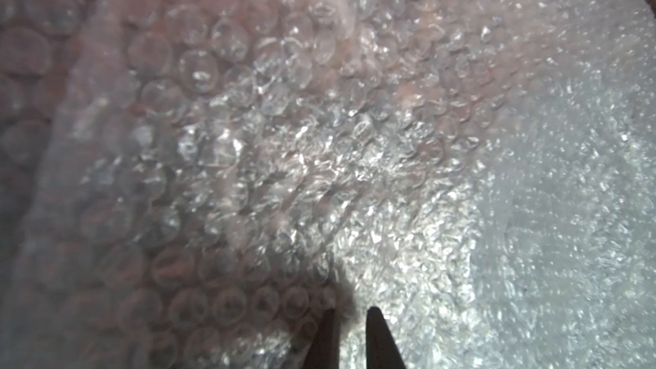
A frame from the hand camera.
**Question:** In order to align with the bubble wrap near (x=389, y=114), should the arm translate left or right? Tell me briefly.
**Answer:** Going by the photo, right.

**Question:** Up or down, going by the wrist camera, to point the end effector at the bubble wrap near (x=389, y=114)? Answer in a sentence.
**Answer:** Shift up.

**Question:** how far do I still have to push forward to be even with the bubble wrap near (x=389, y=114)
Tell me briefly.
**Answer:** Roughly 0.041 metres ahead of the tips.

